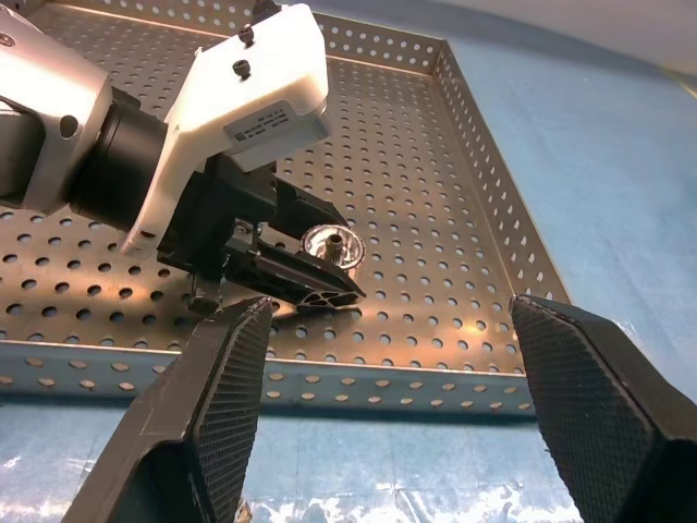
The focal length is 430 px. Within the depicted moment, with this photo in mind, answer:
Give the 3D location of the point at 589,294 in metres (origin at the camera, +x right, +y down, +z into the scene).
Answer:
(0.169, 0.025, 0.290)

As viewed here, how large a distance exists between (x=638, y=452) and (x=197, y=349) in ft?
0.230

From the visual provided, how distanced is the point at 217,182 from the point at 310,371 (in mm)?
84

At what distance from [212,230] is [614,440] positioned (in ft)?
0.474

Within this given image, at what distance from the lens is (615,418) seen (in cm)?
6.5

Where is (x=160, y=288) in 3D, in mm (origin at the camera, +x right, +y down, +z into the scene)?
(-91, 15, 215)

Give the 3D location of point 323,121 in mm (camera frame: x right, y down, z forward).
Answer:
(-6, -44, 138)

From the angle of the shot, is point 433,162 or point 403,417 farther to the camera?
point 433,162

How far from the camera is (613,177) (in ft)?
1.371

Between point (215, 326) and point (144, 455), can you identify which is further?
point (215, 326)

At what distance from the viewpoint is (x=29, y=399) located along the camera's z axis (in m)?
0.177

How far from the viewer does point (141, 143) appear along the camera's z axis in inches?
6.01

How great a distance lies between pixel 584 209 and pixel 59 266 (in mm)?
383

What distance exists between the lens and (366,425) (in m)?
0.196

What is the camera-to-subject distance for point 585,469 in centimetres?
7.3

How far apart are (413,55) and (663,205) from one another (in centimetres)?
29.0

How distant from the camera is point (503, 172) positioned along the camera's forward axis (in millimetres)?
314

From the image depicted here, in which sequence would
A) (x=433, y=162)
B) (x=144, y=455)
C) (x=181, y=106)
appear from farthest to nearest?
(x=433, y=162), (x=181, y=106), (x=144, y=455)

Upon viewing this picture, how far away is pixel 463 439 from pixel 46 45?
0.224 m

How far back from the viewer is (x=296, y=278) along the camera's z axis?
0.666ft

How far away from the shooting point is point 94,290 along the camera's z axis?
0.684 ft

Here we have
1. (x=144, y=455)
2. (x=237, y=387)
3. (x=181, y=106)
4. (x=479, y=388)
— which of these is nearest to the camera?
(x=144, y=455)

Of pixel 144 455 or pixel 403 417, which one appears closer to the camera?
pixel 144 455
